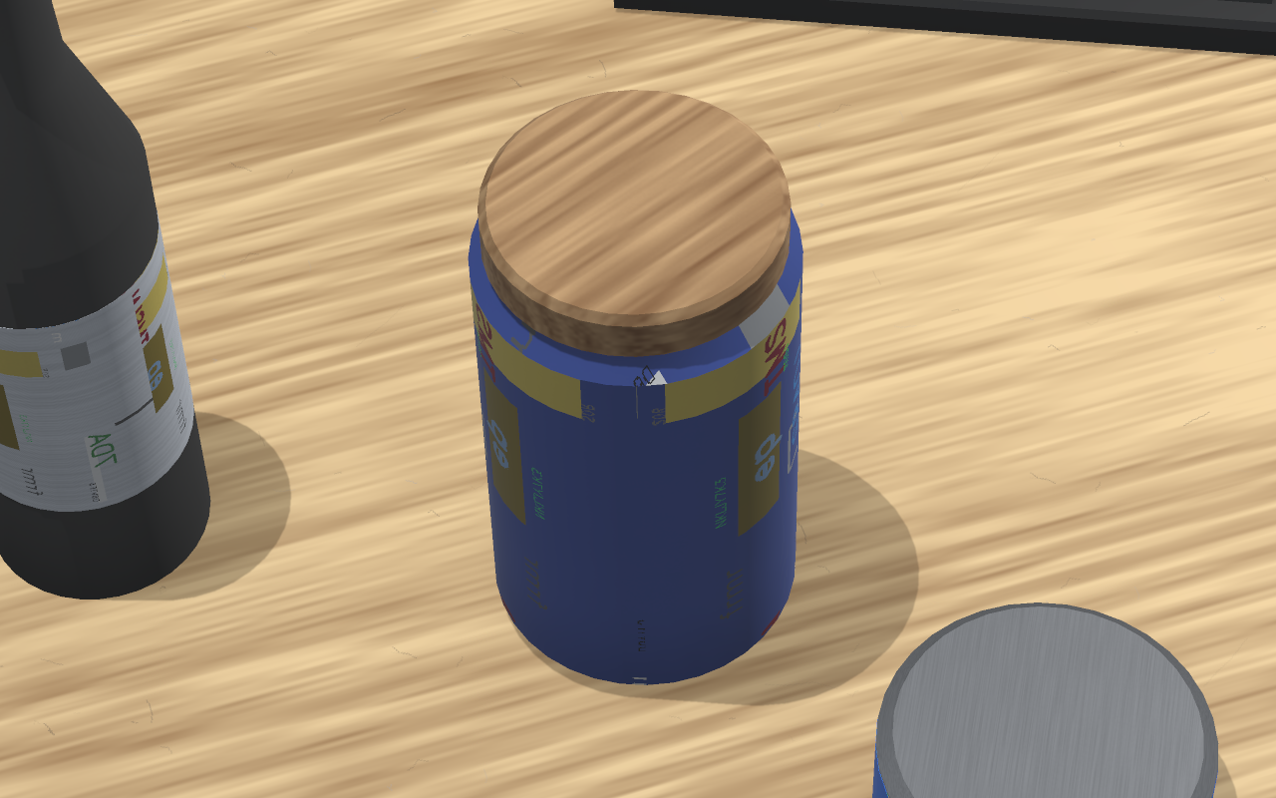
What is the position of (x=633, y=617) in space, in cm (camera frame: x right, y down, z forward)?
(-0.1, 5.6, 92.2)

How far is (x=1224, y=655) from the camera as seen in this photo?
955 millimetres

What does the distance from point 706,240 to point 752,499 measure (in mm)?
82

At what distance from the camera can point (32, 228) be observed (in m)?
0.859

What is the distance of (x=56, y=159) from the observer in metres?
0.853

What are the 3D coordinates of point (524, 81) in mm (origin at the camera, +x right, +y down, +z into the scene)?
(-34, -95, 1087)

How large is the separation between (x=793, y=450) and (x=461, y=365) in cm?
14.1

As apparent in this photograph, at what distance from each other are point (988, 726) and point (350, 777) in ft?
0.545

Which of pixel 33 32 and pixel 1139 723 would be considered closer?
pixel 33 32

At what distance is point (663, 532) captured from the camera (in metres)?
0.893

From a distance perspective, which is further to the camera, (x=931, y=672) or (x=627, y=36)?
(x=627, y=36)

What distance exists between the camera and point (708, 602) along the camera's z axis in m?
0.923

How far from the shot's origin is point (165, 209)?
1.058 m

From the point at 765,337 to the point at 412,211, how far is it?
22.6cm

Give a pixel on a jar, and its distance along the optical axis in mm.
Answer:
[639, 383], 846 mm

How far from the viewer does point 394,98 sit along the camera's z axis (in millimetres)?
1083

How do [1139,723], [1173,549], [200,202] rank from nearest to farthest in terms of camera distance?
1. [1139,723]
2. [1173,549]
3. [200,202]

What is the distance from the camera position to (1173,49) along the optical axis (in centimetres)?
108.9
